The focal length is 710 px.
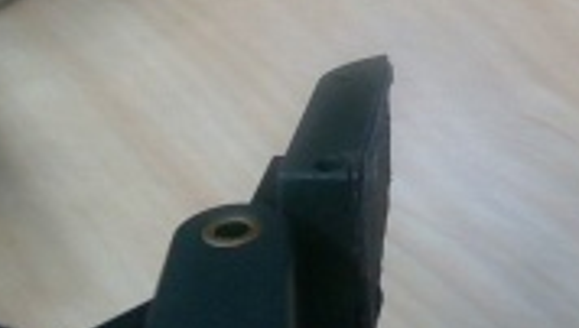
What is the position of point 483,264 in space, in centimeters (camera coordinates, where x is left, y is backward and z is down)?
(-5.8, -21.0, 3.0)

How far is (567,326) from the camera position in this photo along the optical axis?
0.195 m

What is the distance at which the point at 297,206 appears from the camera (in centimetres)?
7.5

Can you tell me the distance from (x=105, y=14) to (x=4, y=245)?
0.322 ft

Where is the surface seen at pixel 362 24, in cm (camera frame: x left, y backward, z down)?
(-2.8, -26.7, -5.3)

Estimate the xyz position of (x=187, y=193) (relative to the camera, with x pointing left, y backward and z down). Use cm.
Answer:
(3.2, -24.5, 0.9)

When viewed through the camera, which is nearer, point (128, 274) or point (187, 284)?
point (187, 284)

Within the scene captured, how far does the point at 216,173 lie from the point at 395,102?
6.5cm

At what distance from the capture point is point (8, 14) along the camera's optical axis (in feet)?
1.008

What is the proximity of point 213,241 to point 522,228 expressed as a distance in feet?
0.529

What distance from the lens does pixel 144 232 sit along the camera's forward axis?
242mm

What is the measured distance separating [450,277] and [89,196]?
0.123 metres

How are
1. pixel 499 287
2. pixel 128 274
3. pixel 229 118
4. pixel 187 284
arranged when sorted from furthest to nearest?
pixel 229 118, pixel 128 274, pixel 499 287, pixel 187 284

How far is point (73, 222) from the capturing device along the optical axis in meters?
0.249

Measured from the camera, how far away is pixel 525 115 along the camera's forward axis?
0.232 metres

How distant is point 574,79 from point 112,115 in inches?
6.50

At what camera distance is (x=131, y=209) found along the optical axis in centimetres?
24.7

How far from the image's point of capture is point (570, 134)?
0.735 ft

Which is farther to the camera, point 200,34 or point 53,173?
point 200,34

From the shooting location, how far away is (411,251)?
0.217m

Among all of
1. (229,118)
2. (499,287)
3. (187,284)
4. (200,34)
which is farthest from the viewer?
(200,34)

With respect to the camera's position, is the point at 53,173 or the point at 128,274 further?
the point at 53,173

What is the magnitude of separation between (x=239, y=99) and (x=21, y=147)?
0.077 meters
